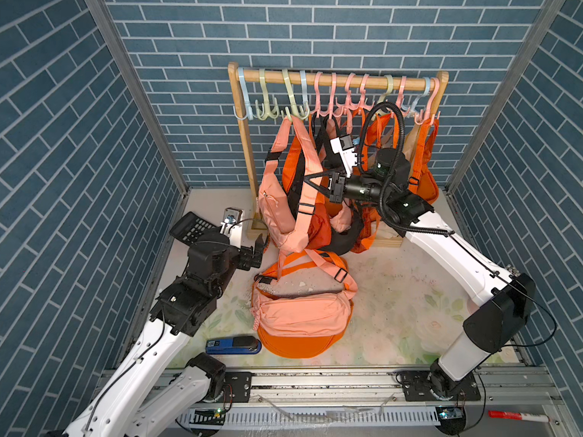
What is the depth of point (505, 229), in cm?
94.2
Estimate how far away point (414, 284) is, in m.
0.955
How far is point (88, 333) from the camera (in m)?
0.724
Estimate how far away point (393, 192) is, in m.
0.568
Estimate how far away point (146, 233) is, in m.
0.987
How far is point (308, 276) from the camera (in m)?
0.968
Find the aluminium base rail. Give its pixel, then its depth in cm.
(457, 401), 73.0 cm
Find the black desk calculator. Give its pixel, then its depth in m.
(192, 228), 1.062 m
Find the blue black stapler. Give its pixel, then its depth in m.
(213, 345), 0.788 m
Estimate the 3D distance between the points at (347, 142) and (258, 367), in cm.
65.7
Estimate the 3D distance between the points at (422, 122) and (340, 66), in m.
0.325
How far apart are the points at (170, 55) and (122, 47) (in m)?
0.127
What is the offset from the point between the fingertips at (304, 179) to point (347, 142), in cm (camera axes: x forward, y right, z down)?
-6.4, 9.2, -7.1
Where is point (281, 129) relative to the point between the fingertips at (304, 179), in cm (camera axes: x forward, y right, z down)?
6.5, -6.1, -13.7
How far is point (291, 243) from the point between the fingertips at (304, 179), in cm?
18.6
